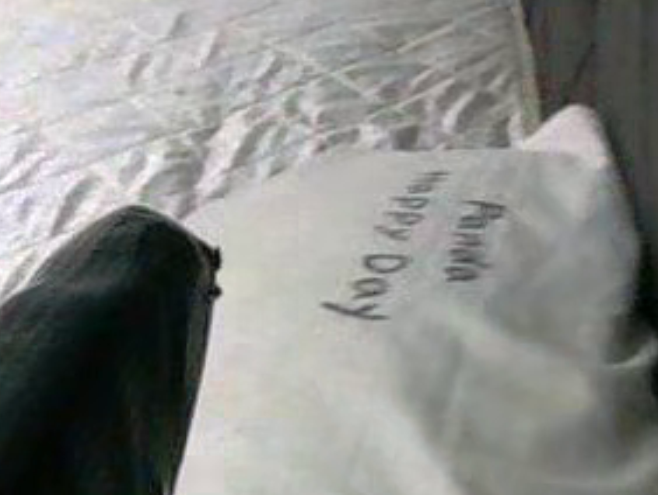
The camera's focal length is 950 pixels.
Say how far the surface at <395, 33> is from the surface at <120, 85>.
Answer:
About 30.3 cm apart.
Say how far the surface at <59, 38> is from the surface at <640, 26>.
Answer:
About 77.3 cm apart.
Say how far the surface at <523, 213> is from the surface at <264, 85>.
Answer:
About 52.8 cm apart.
Where along the depth axis is the surface at <523, 213>, counting from the camera?
Answer:
The surface at <523, 213> sits about 51.4 cm away.
Estimate how far from the lens the surface at <395, 33> is.
Answer:
It's roughly 106.7 cm from the lens.
